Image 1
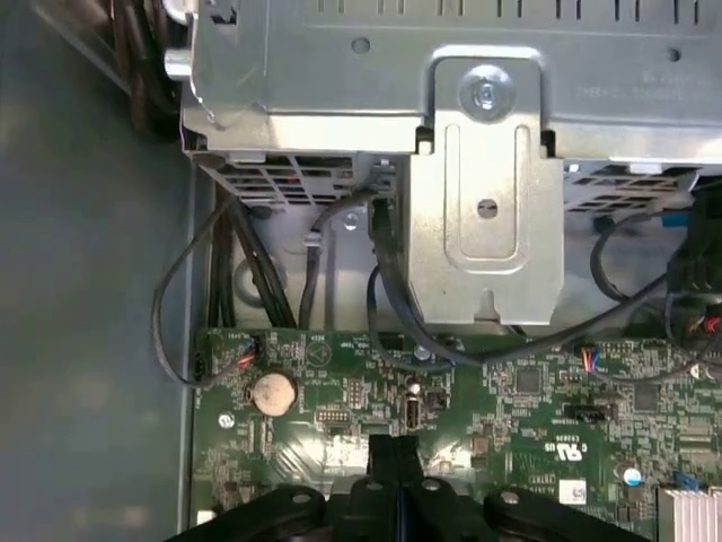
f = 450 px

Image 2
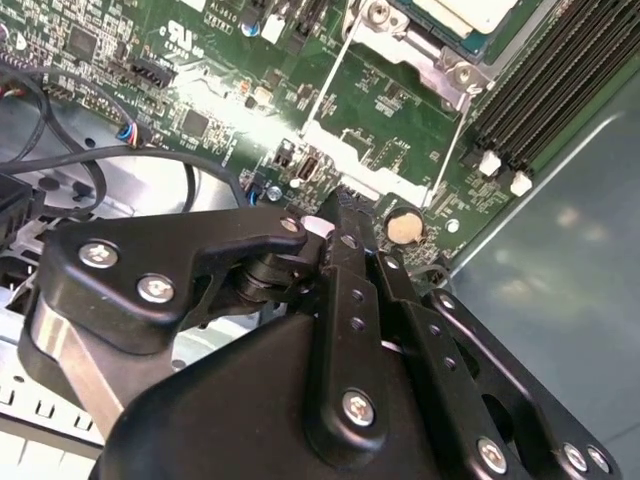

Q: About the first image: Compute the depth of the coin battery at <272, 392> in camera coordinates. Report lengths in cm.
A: around 21.1 centimetres
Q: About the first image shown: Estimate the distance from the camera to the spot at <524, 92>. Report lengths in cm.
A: around 14.0 centimetres
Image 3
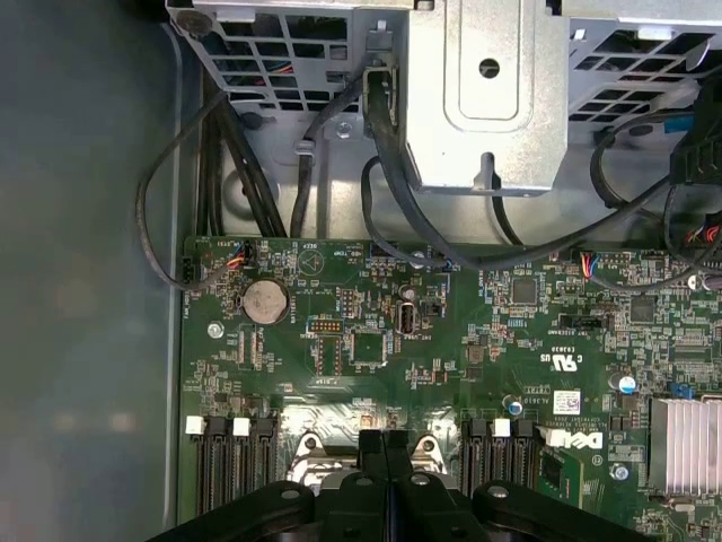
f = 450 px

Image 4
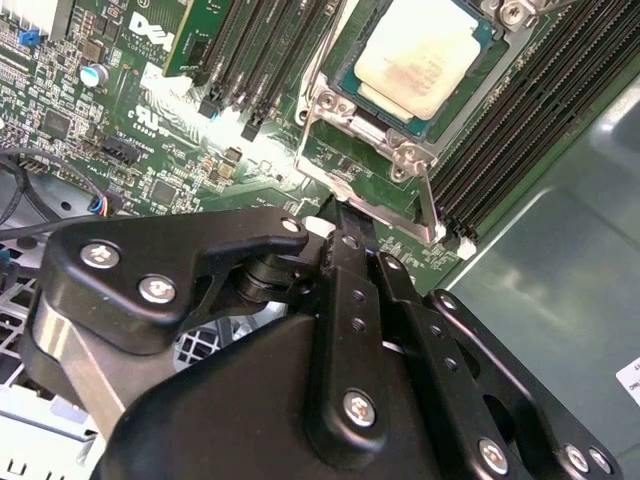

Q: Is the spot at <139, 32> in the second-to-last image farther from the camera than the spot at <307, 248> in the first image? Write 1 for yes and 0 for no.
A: 0
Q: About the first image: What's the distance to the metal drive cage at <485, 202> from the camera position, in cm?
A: around 13.9 centimetres
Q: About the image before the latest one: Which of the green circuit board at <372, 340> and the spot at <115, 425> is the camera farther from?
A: the green circuit board at <372, 340>
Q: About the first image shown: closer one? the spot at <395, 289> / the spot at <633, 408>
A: the spot at <395, 289>
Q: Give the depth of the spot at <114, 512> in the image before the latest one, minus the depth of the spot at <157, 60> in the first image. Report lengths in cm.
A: 2.9 centimetres
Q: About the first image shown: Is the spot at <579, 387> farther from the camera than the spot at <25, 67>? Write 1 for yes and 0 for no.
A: 1
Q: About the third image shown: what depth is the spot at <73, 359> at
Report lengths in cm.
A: around 12.9 centimetres
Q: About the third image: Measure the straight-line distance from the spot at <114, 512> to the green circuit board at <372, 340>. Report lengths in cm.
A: around 12.1 centimetres
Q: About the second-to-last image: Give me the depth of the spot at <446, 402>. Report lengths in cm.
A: around 21.2 centimetres
